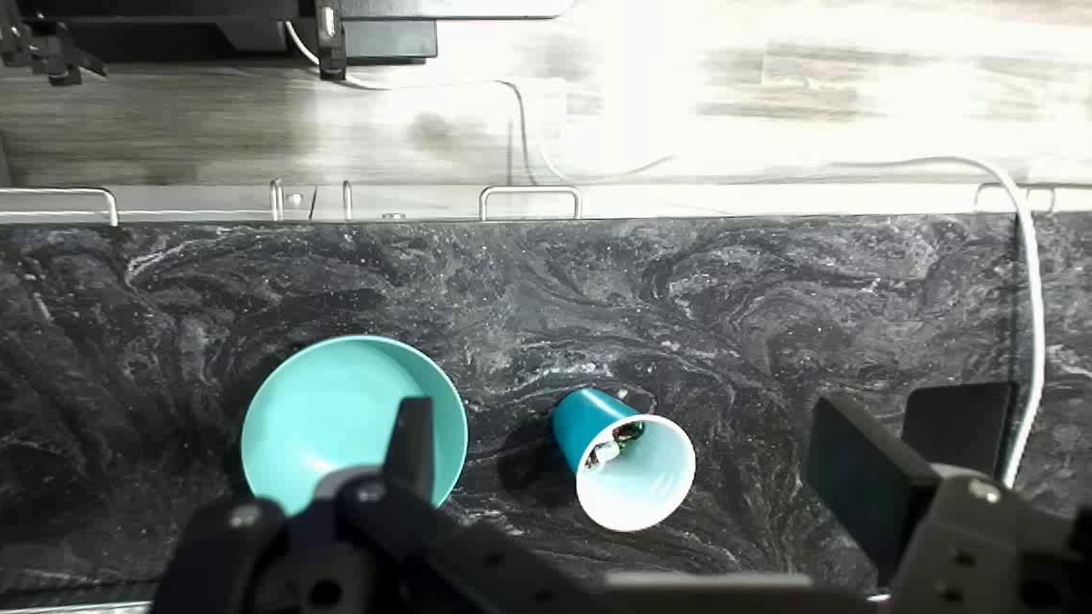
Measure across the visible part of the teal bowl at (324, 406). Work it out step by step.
True size ~ 16.9 cm
Edges: (242, 430), (465, 416)
Size in pixels = sqrt((465 - 242)**2 + (430 - 416)**2) = 223 px
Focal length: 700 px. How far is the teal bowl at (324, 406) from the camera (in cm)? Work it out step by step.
Distance from the camera = focal length * true size / size in pixels = 700 * 16.9 / 223 = 53.0 cm
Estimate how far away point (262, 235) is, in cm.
54.0
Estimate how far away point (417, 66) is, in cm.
121.6
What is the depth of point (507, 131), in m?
1.27
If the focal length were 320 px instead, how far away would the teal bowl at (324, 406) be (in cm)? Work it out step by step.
Distance from the camera = focal length * true size / size in pixels = 320 * 16.9 / 223 = 24.3 cm
